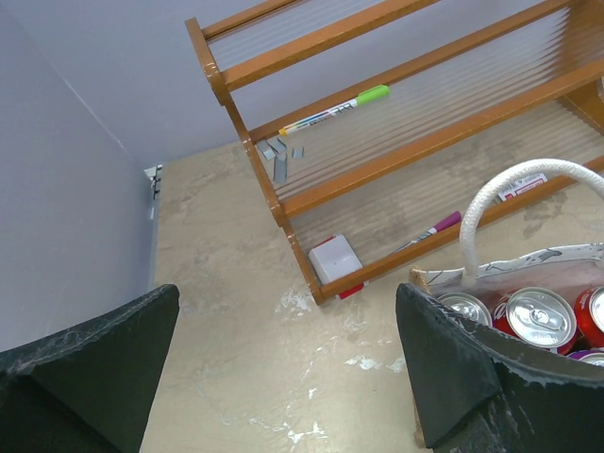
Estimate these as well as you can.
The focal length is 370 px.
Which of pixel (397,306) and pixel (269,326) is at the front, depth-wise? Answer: Pixel (397,306), I think.
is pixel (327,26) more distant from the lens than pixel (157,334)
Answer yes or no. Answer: Yes.
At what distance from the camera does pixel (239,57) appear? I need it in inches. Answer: Depth: 12.5 inches.
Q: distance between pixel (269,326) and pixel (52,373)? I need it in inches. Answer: Around 16.8 inches.
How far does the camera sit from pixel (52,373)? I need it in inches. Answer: Roughly 2.9 inches from the viewpoint.
